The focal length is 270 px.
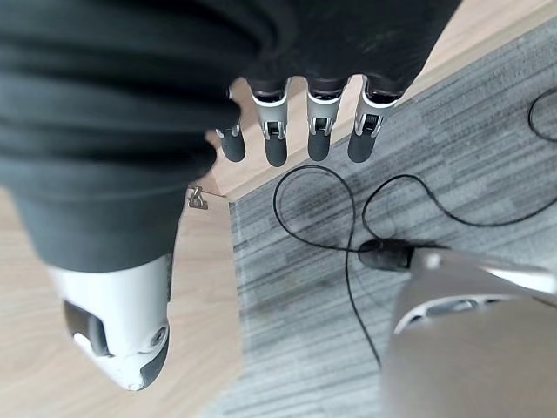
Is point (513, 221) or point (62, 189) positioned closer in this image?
point (62, 189)

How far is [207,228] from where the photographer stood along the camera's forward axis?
59.0 centimetres

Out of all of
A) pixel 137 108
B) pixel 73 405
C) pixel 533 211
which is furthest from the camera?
pixel 533 211

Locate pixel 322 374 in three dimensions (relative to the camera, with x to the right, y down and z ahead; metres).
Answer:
(0.131, 0.349, 0.631)

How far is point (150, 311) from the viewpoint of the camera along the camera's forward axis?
0.217 ft

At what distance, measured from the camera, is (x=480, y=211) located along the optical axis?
0.520 meters

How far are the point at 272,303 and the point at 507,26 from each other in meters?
0.709

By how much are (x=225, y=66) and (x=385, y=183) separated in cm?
60.5

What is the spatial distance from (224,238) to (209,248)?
6.8cm

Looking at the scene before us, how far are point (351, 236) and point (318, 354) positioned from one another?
28.5cm

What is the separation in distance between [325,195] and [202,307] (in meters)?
0.368

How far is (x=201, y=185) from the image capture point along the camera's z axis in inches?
24.20

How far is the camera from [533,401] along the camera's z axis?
0.417ft

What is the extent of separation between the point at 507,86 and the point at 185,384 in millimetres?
796

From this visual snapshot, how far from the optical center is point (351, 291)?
0.613 metres

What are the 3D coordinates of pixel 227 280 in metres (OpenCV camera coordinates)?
(-0.087, 0.136, 0.631)

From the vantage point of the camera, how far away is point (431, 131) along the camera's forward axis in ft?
1.835

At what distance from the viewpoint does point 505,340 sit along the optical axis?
6.36 inches

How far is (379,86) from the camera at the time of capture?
108 mm

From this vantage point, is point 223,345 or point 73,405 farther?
point 223,345

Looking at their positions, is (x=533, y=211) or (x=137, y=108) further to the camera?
(x=533, y=211)

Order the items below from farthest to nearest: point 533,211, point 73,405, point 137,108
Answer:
point 533,211, point 73,405, point 137,108

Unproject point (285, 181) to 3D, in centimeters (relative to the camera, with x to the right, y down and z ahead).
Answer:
(5.0, -10.2, 69.1)
